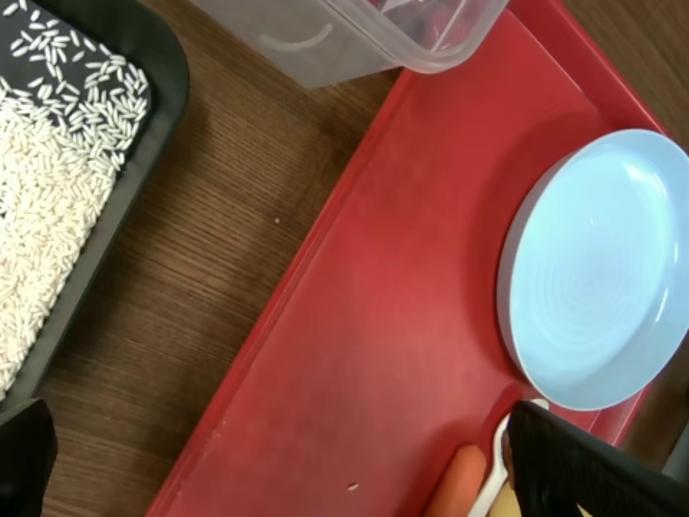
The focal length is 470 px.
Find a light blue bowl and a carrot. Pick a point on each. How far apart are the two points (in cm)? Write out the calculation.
Light blue bowl: pixel (606, 250), depth ≈ 31.9 cm
Carrot: pixel (462, 478), depth ≈ 28.6 cm
Offset across the image ≈ 18.1 cm
Depth offset = 31.9 − 28.6 = 3.3 cm
Total distance = √(offset across the image² + depth offset²) = √(18.1² + 3.3²) = 18.4 cm
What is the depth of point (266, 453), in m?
0.253
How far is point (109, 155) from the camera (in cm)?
20.2
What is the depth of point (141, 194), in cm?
21.2
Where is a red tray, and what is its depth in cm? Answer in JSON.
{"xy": [373, 379], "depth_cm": 27.0}
